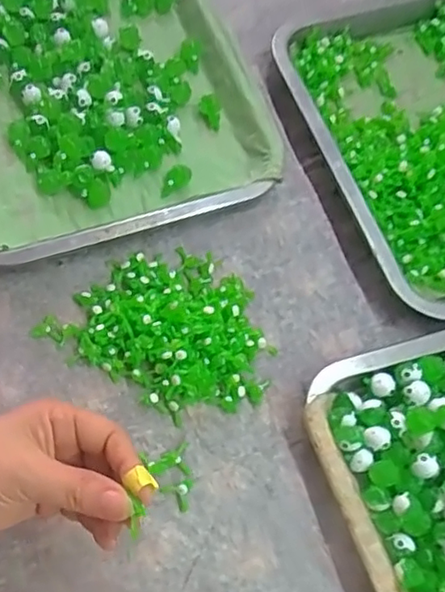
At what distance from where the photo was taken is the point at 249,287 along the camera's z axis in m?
0.426

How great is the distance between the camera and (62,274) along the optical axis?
0.401 meters

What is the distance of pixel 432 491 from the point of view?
1.211 ft

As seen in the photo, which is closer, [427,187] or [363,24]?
[427,187]

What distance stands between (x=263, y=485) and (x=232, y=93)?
286 millimetres

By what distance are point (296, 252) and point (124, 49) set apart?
205 millimetres

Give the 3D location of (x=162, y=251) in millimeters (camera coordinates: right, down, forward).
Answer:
(-44, -30, 425)

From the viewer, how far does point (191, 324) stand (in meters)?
0.388

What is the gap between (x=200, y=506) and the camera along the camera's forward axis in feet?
1.177

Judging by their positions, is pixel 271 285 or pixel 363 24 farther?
pixel 363 24

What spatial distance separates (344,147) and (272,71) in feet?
0.284

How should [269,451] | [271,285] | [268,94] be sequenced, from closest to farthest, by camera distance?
[269,451] < [271,285] < [268,94]

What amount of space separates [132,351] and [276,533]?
0.466 feet

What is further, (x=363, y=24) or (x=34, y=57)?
(x=363, y=24)

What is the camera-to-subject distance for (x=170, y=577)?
1.111ft

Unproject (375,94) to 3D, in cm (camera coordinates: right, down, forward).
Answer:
(10.9, -14.9, 51.3)

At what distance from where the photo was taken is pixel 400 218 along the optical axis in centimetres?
45.3

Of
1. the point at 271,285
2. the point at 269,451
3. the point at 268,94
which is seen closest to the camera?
the point at 269,451

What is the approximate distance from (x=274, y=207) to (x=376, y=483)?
0.654ft

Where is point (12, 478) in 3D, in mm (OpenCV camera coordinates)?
(-97, 86, 258)

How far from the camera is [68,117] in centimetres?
43.0

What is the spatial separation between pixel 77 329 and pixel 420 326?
0.232 m

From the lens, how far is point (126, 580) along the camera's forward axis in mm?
331
